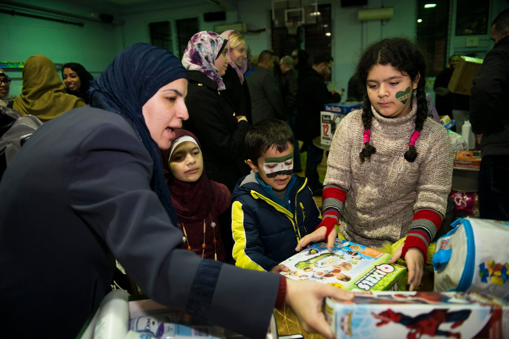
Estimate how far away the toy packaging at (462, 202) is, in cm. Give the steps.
Edges: (449, 195), (476, 195)
Real size ~ 21.5 cm
Size in the image = 476 - 449 = 27 px
Focal length ~ 330 px
Depth = focal length * real size / size in the image = 330 * 21.5 / 27 = 262.8 cm
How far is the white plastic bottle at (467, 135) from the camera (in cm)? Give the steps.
Edges: (464, 121), (473, 149)
Real size ~ 28.1 cm
Size in the image = sqrt((473 - 464)**2 + (149 - 121)**2) = 29 px
Depth = focal length * real size / size in the image = 330 * 28.1 / 29 = 319.8 cm
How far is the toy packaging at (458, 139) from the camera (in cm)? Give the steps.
Edges: (450, 129), (456, 152)
Real size ~ 19.6 cm
Size in the image = sqrt((456 - 450)**2 + (152 - 129)**2) = 24 px
Depth = focal length * real size / size in the image = 330 * 19.6 / 24 = 269.5 cm
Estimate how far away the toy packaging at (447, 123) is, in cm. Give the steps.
Edges: (441, 115), (453, 127)
Real size ~ 15.1 cm
Size in the image = sqrt((453 - 441)**2 + (127 - 115)**2) = 17 px
Depth = focal length * real size / size in the image = 330 * 15.1 / 17 = 293.1 cm
